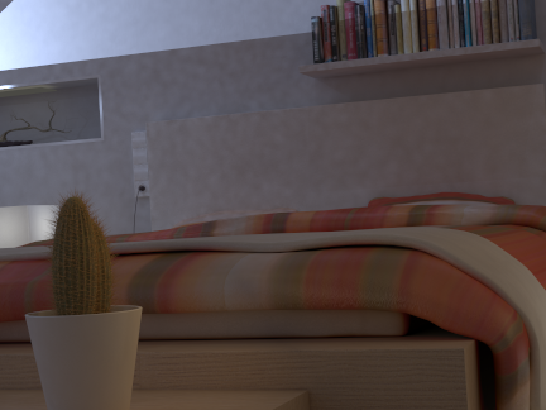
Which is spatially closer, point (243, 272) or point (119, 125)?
point (243, 272)

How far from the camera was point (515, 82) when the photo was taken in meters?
4.40

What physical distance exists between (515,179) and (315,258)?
9.14 ft

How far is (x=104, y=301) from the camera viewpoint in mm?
1382

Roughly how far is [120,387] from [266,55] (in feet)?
11.5

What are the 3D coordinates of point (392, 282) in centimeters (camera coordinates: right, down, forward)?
(17, 11, 158)

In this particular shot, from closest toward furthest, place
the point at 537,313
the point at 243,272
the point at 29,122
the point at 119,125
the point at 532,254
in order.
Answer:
1. the point at 243,272
2. the point at 537,313
3. the point at 532,254
4. the point at 119,125
5. the point at 29,122

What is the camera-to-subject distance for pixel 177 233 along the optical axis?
3649 mm

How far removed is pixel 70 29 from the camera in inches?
198

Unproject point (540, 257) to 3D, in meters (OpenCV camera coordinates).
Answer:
(0.58, 0.11, 2.48)

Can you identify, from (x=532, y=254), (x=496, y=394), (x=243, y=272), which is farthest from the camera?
(x=532, y=254)

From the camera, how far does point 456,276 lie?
1.58 m

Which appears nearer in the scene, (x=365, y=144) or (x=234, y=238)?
(x=234, y=238)

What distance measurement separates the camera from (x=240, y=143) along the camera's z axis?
4.65 m

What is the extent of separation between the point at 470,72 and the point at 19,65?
205 centimetres

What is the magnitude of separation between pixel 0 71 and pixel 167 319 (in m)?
3.68

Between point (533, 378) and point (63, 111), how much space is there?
13.3 ft

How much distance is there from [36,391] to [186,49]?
11.0 feet

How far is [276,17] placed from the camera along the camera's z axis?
15.4ft

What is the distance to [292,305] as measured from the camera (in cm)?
161

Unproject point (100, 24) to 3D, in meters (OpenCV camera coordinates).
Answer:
(-0.77, -0.81, 4.97)

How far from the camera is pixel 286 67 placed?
185 inches

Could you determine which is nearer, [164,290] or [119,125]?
[164,290]
